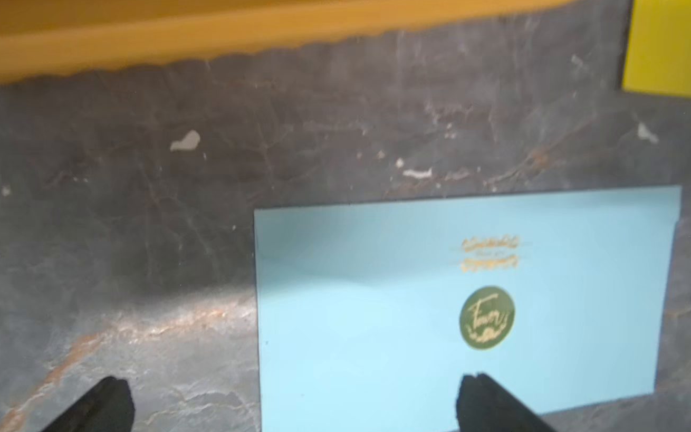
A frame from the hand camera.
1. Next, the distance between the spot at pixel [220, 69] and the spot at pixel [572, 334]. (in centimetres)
Straight-line distance, the spot at pixel [220, 69] to the spot at pixel [572, 334]: 21.2 centimetres.
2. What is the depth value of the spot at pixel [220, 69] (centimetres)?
The depth of the spot at pixel [220, 69] is 12.4 centimetres.
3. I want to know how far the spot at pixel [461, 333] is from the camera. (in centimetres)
In this image, the depth of the spot at pixel [461, 333] is roughly 18.5 centimetres.
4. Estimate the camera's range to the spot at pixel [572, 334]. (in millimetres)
From the viewpoint of this photo, the spot at pixel [572, 334] is 208 millimetres away.
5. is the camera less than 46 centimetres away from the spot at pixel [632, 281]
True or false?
True.
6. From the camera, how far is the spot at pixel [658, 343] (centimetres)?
The distance between the lens and the spot at pixel [658, 343] is 23.0 centimetres.
